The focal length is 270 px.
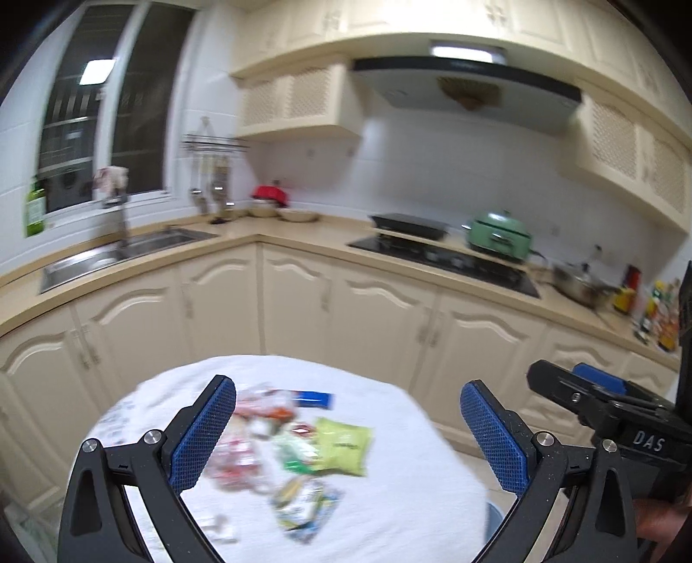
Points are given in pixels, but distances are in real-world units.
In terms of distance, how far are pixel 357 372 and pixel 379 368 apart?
4.80 inches

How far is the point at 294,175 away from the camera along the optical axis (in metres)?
1.645

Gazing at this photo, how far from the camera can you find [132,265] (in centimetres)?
67.5

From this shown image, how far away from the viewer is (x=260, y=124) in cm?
132.5

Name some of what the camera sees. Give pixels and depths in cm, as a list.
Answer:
- green snack packet (342, 440): 34.6 cm
- white-clothed worktop (411, 498): 26.5 cm

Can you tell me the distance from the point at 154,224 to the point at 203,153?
0.513m

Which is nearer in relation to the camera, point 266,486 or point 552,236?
point 266,486

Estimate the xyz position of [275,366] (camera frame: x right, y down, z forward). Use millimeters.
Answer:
(-131, 113, 482)

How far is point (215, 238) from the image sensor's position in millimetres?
1034

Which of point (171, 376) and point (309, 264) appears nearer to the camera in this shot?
point (171, 376)

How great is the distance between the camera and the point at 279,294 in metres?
1.345

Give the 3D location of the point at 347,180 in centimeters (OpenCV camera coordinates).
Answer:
(0.0, -73.3, 152.7)

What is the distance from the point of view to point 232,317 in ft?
3.928

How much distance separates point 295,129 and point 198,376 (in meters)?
1.378

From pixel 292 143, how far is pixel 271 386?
1.661 m

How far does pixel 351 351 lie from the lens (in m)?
1.279

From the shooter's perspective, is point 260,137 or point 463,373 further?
point 260,137

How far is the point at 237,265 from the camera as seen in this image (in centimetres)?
114.0
